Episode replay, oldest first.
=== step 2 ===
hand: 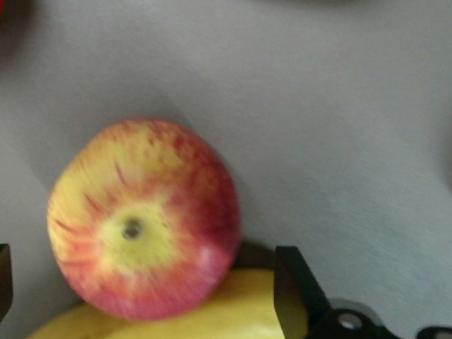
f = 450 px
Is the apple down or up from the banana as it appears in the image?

up

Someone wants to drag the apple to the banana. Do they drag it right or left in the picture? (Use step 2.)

right

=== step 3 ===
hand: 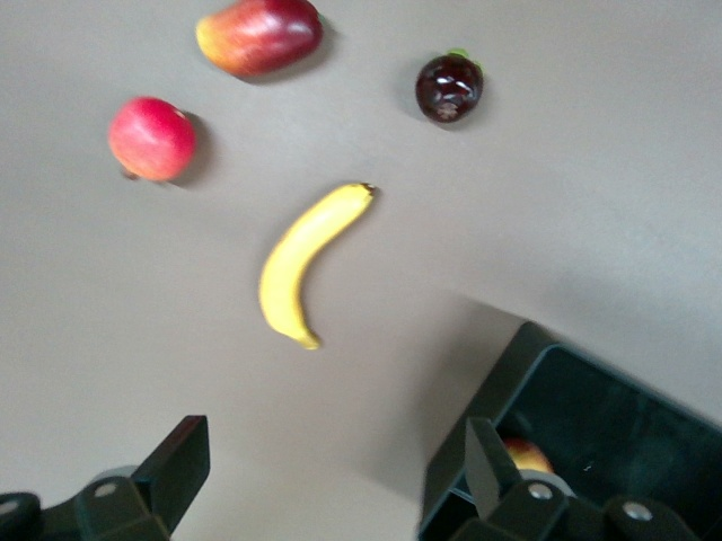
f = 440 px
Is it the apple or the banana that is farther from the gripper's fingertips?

the apple

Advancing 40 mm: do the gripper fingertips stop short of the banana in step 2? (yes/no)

no

